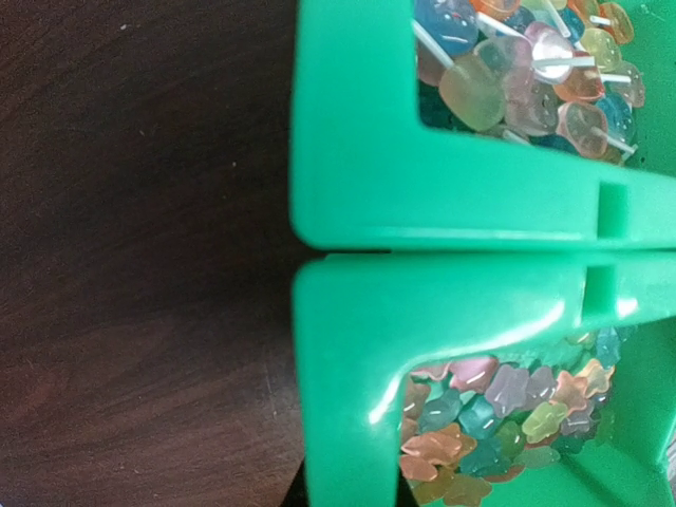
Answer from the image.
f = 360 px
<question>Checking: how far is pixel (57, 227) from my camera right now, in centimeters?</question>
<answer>12.8 centimeters</answer>
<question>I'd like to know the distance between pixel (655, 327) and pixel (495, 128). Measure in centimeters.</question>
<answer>11.2 centimeters</answer>
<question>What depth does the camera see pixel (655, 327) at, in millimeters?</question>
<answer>112 millimeters</answer>
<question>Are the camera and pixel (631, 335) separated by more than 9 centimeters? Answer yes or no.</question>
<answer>Yes</answer>
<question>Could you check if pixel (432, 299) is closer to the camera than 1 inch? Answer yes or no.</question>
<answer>No</answer>
